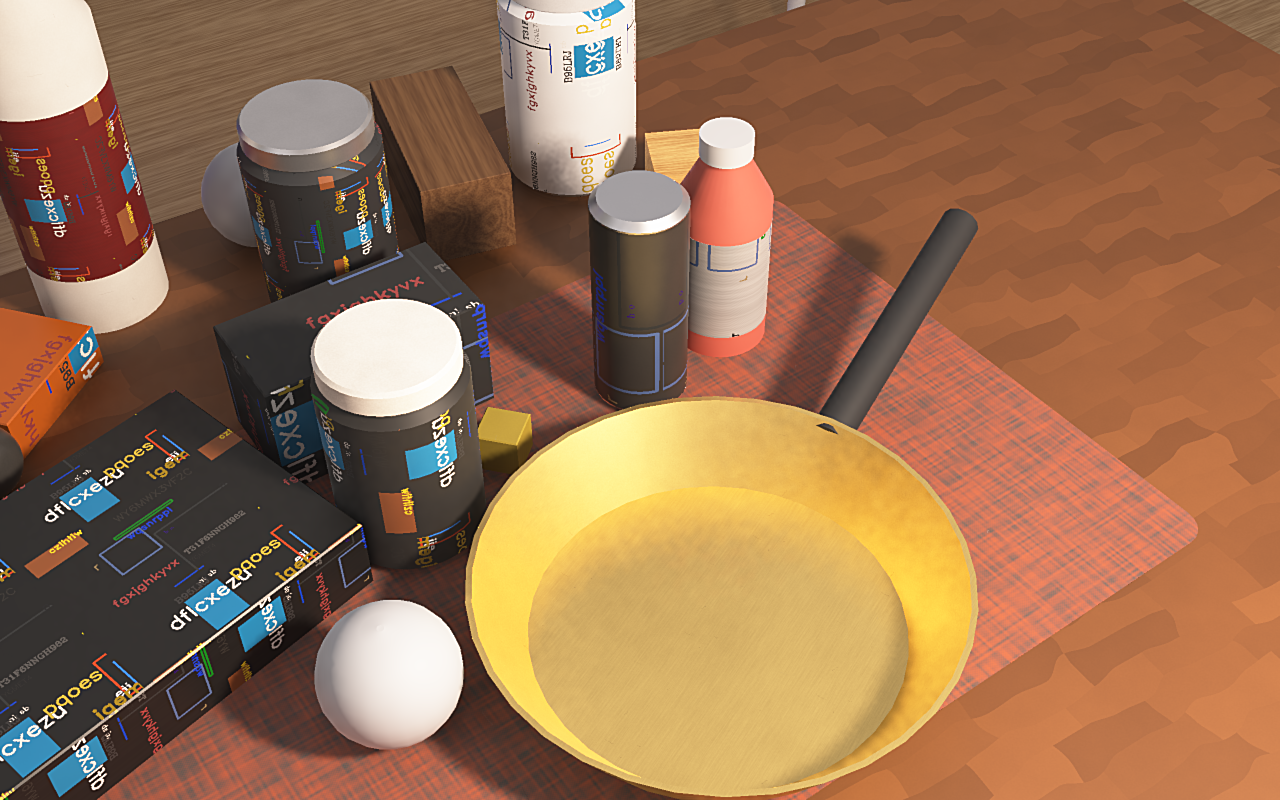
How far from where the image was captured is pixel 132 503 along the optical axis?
2.425ft

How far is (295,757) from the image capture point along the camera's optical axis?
684 mm

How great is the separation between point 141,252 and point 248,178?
0.10 m

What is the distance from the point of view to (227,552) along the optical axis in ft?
2.35

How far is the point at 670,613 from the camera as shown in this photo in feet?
2.42

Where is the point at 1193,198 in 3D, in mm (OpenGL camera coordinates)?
(367, 134, -990)

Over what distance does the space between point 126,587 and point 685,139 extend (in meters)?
0.45

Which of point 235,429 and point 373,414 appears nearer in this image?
point 373,414

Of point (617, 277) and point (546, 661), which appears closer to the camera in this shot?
point (546, 661)

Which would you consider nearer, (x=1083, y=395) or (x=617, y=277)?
(x=617, y=277)

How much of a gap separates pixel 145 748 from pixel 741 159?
418 mm

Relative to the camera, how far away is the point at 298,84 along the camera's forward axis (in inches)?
33.68

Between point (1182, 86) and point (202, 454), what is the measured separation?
745 mm

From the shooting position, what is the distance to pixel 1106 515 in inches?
31.03

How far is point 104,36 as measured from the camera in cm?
295.3

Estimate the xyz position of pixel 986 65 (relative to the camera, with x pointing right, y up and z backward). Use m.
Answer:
(0.258, 0.249, -1.111)

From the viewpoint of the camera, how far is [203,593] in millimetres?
698
